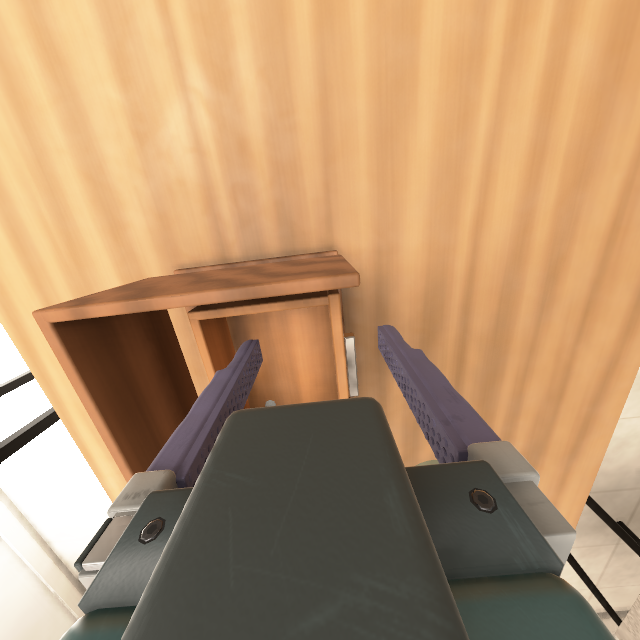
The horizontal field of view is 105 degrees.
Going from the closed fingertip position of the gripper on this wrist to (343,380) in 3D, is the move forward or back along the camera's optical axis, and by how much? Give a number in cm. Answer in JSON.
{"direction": "forward", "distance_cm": 3.9}

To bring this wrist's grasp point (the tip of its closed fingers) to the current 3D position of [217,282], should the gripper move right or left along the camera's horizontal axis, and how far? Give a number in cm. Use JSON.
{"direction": "left", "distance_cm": 6.2}

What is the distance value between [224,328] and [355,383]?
0.142 meters

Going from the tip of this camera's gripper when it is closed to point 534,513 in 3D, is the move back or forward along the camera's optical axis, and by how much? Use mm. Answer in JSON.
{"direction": "back", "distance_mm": 114}

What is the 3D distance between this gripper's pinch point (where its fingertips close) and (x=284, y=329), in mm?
106

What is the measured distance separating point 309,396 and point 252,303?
0.157 metres

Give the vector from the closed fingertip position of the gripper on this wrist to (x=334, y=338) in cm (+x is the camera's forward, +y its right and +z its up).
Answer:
(2.5, 1.2, 0.1)

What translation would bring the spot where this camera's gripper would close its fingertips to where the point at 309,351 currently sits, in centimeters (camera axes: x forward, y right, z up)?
(10.9, -1.1, -2.0)

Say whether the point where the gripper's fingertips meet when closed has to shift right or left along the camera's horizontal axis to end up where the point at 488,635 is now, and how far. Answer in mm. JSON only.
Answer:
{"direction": "right", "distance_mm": 23}

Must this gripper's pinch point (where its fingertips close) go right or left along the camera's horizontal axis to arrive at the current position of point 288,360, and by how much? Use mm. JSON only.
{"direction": "left", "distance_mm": 36}

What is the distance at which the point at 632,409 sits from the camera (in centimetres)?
133.7

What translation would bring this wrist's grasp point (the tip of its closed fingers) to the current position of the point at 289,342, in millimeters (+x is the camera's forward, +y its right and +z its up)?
(104, -34, -9)

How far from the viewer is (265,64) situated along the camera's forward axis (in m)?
0.212

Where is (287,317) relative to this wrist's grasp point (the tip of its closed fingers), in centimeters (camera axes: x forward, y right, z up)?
(9.4, -3.4, 1.9)

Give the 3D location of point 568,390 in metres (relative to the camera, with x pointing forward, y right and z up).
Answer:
(0.337, 0.345, -0.098)

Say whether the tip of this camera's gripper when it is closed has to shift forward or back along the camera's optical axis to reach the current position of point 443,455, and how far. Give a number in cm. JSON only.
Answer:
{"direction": "back", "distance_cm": 8.9}

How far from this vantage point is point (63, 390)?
326mm

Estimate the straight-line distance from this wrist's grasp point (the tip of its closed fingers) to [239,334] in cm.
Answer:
13.3

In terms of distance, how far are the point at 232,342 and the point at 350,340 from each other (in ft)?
0.403

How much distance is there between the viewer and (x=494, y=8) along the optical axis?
201mm
